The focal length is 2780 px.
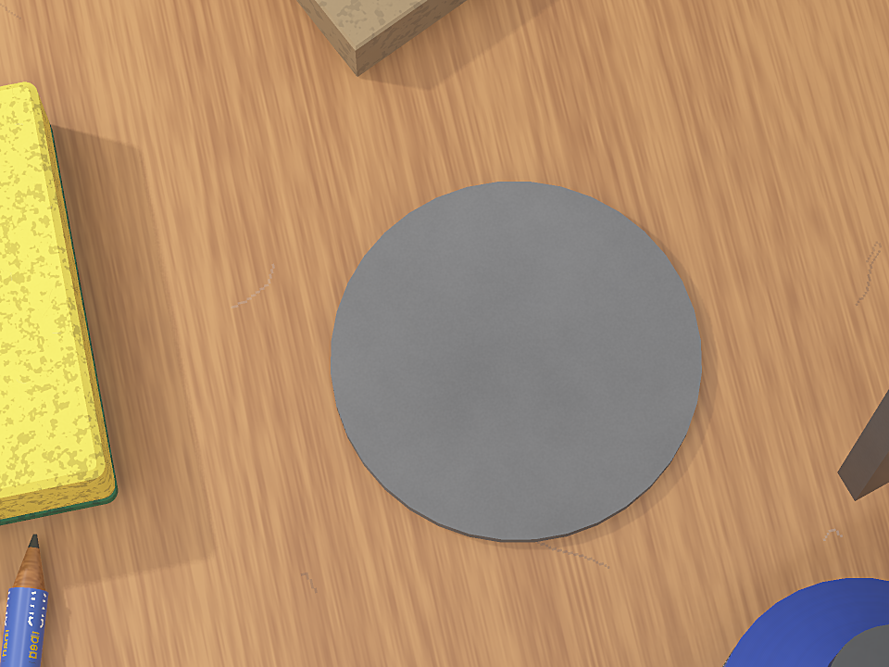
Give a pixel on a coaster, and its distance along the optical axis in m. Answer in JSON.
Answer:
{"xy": [516, 361], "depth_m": 0.759}

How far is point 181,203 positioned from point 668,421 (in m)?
0.148

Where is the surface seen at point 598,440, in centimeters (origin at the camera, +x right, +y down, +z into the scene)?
(4.2, 2.9, 75.3)

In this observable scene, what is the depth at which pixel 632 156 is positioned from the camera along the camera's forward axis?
0.780 meters

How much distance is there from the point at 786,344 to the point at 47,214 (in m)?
0.204

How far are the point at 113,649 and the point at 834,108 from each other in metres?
0.250

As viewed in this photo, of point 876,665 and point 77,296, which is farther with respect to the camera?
point 77,296

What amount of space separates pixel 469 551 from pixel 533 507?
21 millimetres

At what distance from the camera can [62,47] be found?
788mm

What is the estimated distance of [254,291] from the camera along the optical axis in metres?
0.769

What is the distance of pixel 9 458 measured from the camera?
28.41 inches

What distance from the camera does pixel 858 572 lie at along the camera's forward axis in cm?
74.8

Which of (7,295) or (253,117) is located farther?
(253,117)

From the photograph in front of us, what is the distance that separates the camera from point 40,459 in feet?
2.367

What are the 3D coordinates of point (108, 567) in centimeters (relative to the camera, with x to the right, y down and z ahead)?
(-9.0, 6.3, 74.8)

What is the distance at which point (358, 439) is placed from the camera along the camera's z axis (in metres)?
0.753

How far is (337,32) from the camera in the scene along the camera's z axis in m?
0.771

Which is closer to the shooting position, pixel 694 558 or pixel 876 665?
pixel 876 665
